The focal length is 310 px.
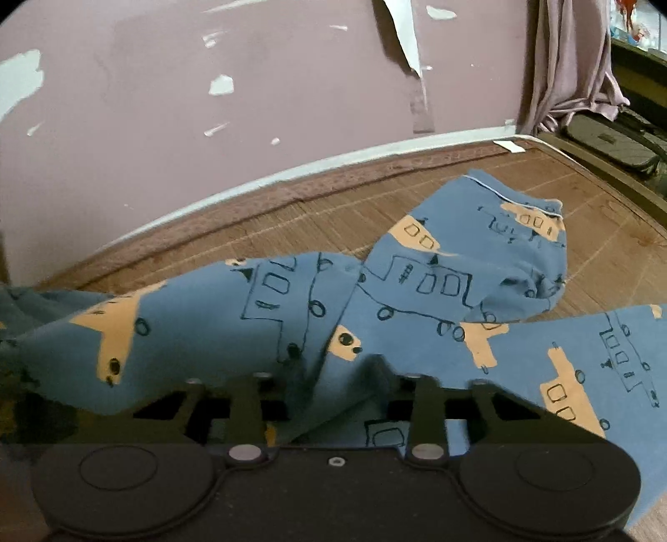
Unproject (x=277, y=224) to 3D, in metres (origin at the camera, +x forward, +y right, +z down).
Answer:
(0.288, -0.059, -0.060)

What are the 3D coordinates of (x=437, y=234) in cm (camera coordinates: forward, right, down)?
(26.6, 8.8, -4.7)

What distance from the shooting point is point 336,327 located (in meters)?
0.175

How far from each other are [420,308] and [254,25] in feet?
1.114

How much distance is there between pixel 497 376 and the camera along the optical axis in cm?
16.6

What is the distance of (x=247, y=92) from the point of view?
11.59 inches

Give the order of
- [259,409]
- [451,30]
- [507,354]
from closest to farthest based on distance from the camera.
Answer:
[259,409] < [507,354] < [451,30]

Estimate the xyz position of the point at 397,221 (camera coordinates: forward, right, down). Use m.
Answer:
(0.283, 0.055, -0.062)

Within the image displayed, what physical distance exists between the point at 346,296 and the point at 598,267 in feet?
0.853

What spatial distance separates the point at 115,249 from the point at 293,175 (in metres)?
0.230

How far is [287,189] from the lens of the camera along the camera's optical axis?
0.324 m

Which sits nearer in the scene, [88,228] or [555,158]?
[88,228]

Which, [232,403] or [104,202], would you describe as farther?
[104,202]

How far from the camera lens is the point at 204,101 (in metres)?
0.276

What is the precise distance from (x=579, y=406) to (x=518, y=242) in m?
0.164

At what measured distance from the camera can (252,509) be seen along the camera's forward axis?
0.040m

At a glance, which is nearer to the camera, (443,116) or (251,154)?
(251,154)

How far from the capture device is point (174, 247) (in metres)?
0.272

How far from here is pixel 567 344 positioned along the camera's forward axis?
177 millimetres

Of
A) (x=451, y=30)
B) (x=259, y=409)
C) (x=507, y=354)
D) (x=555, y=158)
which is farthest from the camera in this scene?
(x=555, y=158)

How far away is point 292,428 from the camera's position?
14.5 cm

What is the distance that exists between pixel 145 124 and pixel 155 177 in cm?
6.5

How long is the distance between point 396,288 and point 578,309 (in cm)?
15.9
